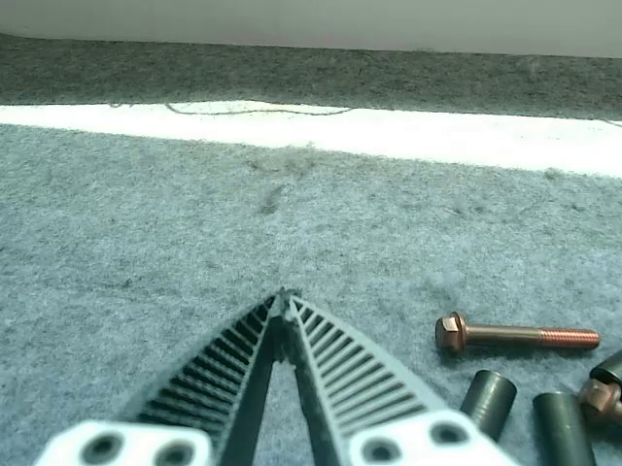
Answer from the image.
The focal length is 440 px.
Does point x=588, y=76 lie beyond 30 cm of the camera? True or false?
True.

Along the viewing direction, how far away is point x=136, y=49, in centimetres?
43.7 cm.

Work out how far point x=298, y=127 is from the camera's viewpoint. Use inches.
13.4 in.

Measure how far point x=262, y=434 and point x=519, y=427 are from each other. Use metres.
0.110 m.

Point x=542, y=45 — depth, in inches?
15.9 in.

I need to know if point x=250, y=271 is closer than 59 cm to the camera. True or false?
True.

